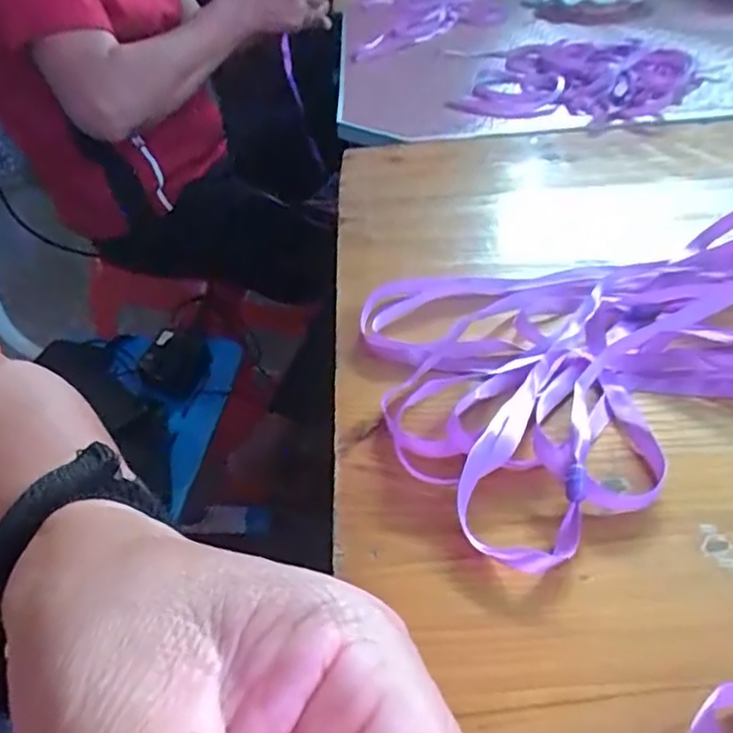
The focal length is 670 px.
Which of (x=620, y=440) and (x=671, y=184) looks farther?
(x=671, y=184)

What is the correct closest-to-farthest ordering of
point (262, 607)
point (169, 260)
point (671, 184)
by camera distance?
1. point (262, 607)
2. point (671, 184)
3. point (169, 260)

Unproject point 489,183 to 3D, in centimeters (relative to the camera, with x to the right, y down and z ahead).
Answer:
(10.1, -15.0, 54.7)

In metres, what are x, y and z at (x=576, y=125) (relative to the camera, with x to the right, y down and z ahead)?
(0.203, -0.234, 0.648)

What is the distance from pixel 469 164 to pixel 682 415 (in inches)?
13.28

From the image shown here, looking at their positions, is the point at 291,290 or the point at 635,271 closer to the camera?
the point at 635,271

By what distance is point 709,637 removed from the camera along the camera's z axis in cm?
23.7

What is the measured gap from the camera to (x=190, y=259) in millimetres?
1086

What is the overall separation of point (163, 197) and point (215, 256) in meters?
0.13

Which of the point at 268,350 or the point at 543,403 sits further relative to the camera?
the point at 268,350

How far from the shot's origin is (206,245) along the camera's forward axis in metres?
1.08

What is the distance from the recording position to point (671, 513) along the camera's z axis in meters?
0.28

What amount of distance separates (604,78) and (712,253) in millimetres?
362

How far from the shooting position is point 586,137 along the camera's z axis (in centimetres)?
61.7

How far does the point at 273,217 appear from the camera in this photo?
1079 mm

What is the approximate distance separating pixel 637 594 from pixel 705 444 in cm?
9.1

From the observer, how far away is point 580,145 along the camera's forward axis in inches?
24.12

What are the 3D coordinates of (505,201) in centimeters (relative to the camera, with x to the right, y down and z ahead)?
(11.1, -13.2, 53.3)

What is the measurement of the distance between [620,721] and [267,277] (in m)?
0.98

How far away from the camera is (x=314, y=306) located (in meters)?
1.11

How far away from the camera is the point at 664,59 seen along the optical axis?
0.69 m

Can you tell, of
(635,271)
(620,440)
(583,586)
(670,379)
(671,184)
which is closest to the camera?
(583,586)

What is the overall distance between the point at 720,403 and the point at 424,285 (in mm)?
174
